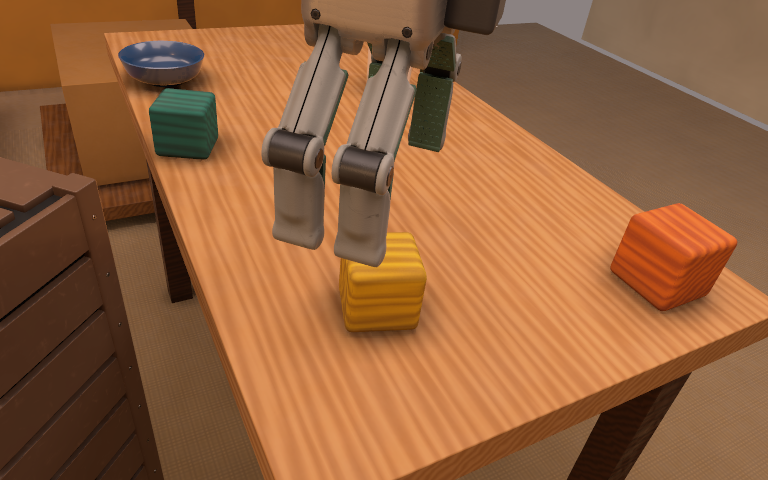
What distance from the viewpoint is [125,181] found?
1.933 meters

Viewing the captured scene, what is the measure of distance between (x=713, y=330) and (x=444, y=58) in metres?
0.540

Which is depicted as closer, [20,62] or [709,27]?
[20,62]

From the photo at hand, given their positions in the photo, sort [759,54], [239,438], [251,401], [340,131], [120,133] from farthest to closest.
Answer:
[759,54] > [120,133] > [239,438] > [340,131] > [251,401]

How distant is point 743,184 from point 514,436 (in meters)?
2.618

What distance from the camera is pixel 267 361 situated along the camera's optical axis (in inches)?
22.19

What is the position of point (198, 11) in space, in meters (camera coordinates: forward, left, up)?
(2.827, 0.917, 1.130)

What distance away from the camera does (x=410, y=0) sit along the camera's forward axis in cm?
21.3

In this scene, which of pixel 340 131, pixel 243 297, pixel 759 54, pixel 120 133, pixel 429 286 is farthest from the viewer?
pixel 759 54

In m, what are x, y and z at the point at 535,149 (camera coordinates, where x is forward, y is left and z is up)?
(1.007, -0.267, 0.159)

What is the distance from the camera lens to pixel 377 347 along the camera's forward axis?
593 mm

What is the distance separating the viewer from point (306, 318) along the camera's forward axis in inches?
24.28

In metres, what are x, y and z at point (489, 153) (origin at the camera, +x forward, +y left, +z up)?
(0.977, -0.180, 0.148)

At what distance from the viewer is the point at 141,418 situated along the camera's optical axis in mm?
788

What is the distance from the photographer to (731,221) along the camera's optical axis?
234.2 cm

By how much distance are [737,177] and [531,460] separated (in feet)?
6.659

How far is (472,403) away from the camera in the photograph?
21.54 inches

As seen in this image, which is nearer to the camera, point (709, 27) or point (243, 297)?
point (243, 297)

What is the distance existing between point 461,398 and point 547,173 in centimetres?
50.7

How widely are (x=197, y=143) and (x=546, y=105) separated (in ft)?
8.753

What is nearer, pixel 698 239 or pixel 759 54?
pixel 698 239

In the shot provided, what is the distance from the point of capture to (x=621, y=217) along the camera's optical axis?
850 millimetres

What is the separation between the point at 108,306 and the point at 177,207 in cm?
16.4
